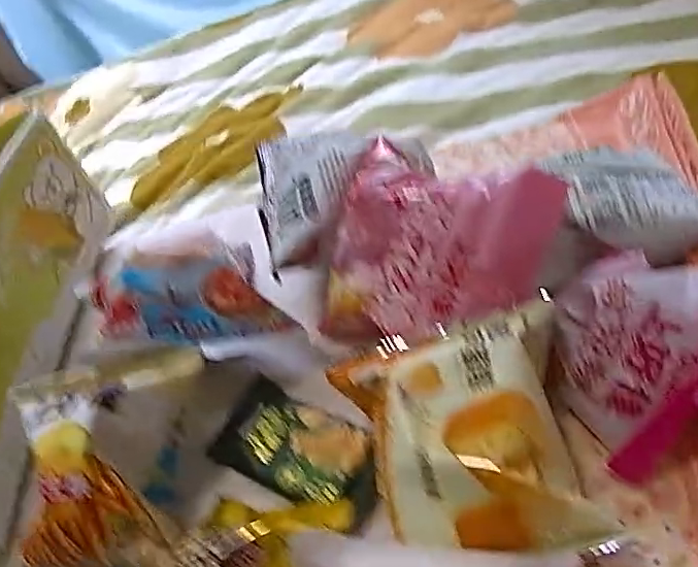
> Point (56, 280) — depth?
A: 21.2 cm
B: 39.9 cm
B
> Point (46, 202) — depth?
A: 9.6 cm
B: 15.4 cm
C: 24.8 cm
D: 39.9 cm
D
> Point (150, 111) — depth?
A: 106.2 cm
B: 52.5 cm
A
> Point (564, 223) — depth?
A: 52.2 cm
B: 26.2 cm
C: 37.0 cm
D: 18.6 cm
B
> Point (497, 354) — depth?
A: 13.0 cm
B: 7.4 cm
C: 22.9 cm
C
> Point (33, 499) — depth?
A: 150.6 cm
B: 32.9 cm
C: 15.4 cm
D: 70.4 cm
B
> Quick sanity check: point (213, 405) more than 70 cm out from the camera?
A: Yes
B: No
B
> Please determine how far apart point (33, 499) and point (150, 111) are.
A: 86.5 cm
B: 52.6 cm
A
